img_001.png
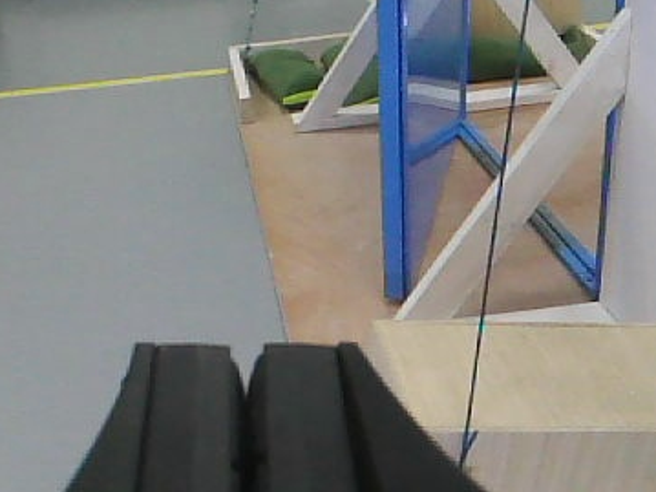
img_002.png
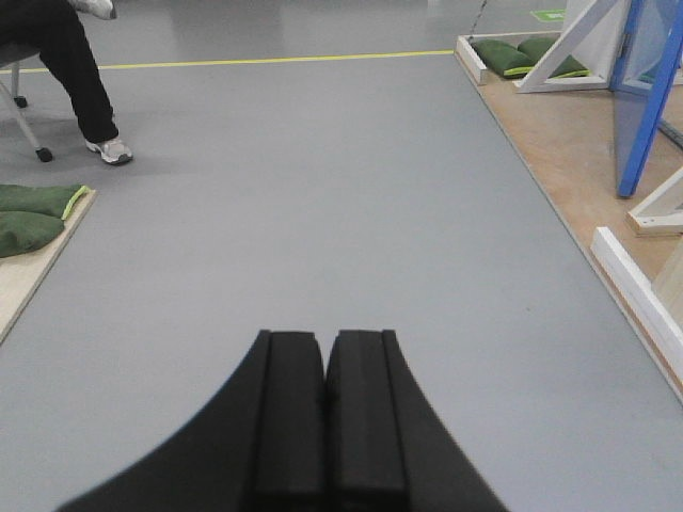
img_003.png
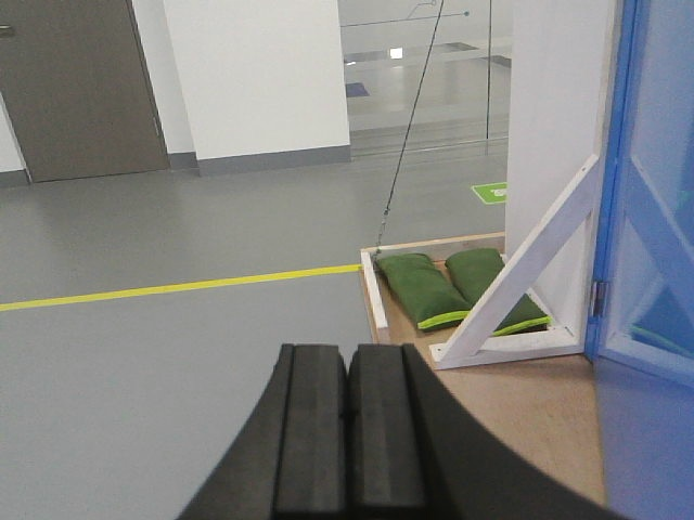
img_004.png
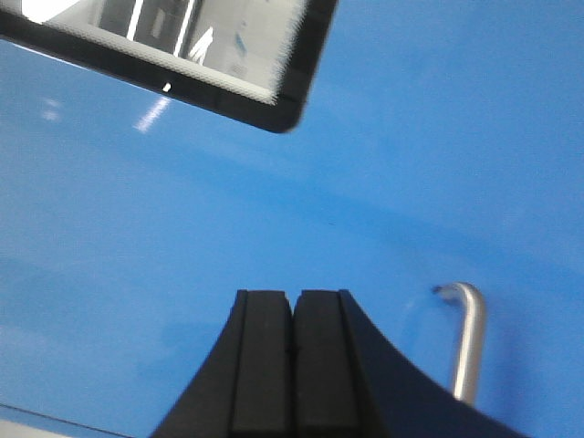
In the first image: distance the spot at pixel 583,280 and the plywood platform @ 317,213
0.64 m
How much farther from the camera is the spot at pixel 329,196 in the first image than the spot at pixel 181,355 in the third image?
0.54 m
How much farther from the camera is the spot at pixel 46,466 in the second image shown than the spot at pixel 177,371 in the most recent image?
0.80 m
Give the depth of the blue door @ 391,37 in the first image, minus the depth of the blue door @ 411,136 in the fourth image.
1.26 m
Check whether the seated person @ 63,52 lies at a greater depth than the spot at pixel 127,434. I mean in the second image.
yes
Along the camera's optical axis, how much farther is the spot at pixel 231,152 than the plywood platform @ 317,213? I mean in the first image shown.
0.38 m
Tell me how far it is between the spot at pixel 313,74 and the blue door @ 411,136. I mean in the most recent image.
0.07 m
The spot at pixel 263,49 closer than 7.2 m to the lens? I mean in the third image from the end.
yes
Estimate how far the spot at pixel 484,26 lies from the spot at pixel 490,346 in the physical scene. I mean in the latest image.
0.19 m
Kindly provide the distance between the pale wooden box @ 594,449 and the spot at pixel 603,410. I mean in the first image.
0.05 m
